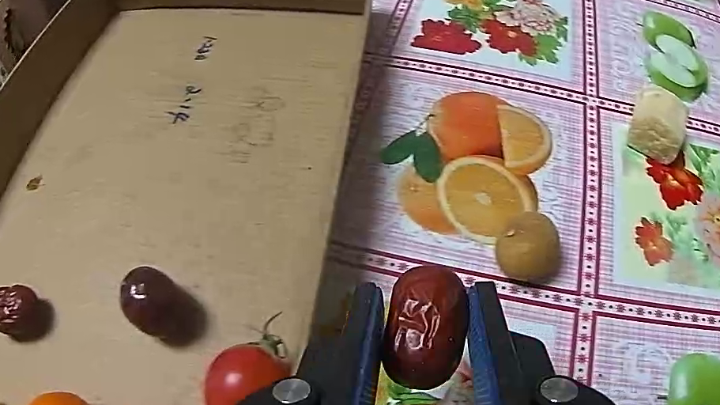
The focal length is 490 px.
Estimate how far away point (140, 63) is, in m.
0.262
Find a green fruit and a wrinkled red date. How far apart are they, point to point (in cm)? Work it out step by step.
Green fruit: at (699, 383), depth ≈ 17.0 cm
Wrinkled red date: at (427, 322), depth ≈ 11.3 cm
Difference across the image ≈ 12.9 cm
Depth difference = 17.0 − 11.3 = 5.7 cm
Total distance = √(difference across the image² + depth difference²) = √(12.9² + 5.7²) = 14.1 cm
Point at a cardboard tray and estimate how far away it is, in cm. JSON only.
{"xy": [172, 122], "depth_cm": 23.5}
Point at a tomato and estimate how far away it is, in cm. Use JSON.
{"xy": [239, 372], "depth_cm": 14.0}
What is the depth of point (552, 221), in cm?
19.6
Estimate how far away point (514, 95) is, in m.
0.264
